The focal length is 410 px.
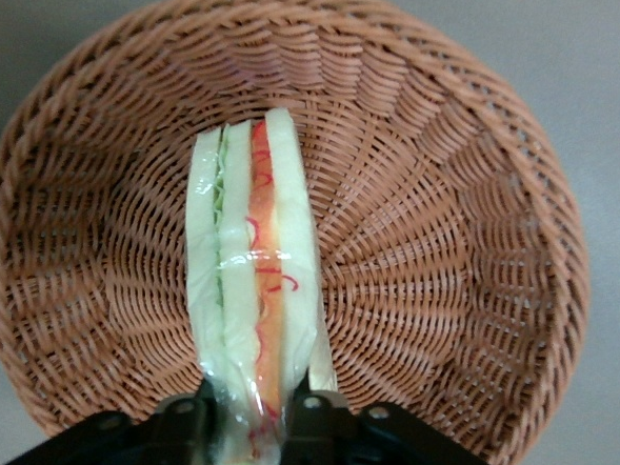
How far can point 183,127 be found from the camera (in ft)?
0.725

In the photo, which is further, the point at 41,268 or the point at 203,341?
the point at 41,268

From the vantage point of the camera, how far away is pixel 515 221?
0.188 m

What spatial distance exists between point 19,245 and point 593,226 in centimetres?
30.9

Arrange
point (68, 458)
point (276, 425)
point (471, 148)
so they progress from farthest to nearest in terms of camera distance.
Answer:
point (471, 148) > point (276, 425) > point (68, 458)

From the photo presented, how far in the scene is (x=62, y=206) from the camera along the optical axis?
0.217 meters

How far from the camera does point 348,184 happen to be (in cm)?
21.7

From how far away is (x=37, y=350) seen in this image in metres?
0.224

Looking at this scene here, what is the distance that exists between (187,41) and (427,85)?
0.104 meters

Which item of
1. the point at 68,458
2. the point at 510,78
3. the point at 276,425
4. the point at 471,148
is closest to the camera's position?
the point at 68,458

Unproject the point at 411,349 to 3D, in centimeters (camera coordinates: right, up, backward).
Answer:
(5.9, -6.8, -23.6)

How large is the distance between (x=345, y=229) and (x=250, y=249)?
0.312 feet

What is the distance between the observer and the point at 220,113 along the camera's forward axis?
0.714 ft

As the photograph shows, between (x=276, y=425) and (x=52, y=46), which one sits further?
(x=52, y=46)

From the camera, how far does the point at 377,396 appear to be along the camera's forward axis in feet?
0.818

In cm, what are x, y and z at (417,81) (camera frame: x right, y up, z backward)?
(4.6, 6.5, -17.3)

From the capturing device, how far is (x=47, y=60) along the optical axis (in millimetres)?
227

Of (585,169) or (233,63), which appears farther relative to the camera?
(585,169)

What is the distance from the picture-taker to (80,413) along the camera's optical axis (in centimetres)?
23.5

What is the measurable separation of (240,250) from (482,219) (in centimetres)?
13.3

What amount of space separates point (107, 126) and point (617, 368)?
32.4 cm

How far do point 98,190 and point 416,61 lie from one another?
0.178 meters

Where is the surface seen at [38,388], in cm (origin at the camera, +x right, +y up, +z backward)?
(-14.8, -8.5, -22.4)
